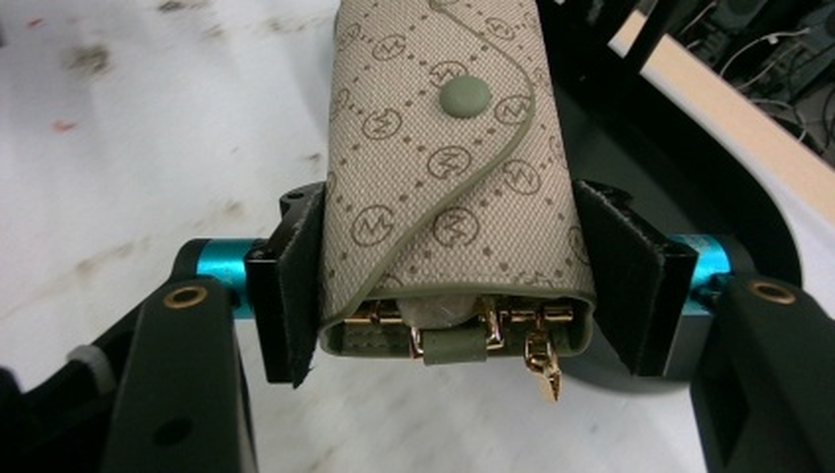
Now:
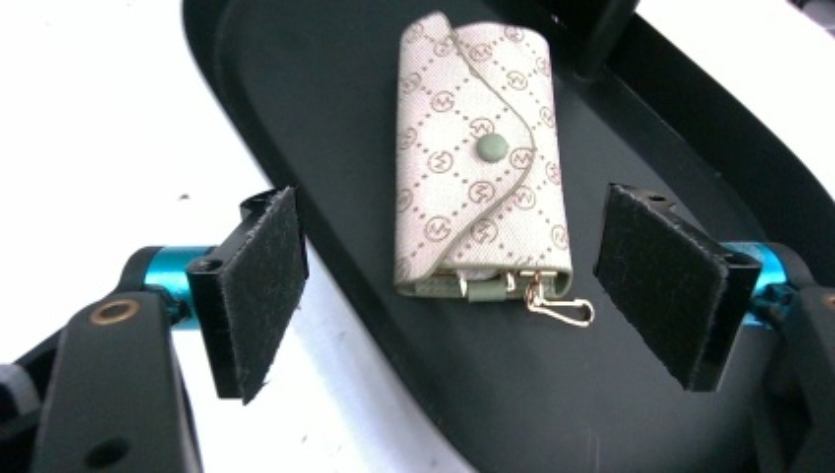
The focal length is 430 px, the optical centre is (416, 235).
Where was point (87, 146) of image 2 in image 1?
[244, 117]
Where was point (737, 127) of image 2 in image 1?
[707, 148]
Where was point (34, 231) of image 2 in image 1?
[204, 167]
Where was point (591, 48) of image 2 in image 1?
[609, 94]
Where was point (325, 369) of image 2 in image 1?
hidden
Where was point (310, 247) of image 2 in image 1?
hidden
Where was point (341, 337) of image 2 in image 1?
hidden
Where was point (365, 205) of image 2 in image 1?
hidden
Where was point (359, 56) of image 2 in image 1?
hidden
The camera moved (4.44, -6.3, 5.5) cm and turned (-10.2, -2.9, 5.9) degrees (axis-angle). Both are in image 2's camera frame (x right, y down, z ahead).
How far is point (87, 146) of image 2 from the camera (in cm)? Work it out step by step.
In image 1: (244, 117)
Lens distortion: small
Corrected for the turn = (244, 117) rotated by (10.2, 2.9, -5.9) degrees = (243, 52)
Disparity in x = 243 − 87 = 156 px
Pixels from centre = 243 − 416 = -173 px
Depth = (focal length × move right − pixels from centre × move ahead) ÷ disparity = (430 × 4.44 − (-173) × 5.5) ÷ 156 = (1909.2 − (-951.5)) ÷ 156 = 2860.7 ÷ 156 = 18.3 cm
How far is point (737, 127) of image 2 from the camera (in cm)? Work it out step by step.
In image 1: (707, 148)
Lens distortion: small
Corrected for the turn = (707, 148) rotated by (10.2, 2.9, -5.9) degrees = (744, 25)
Disparity in y = 25 − 127 = -102 px
Pixels from centre = 25 − 235 = -210 px
Depth = (focal length × move down − pixels from centre × move ahead) ÷ disparity = (430 × (-6.3) − (-210) × 5.5) ÷ (-102) = (-2709 − (-1155)) ÷ (-102) = -1554 ÷ (-102) = 15.2 cm
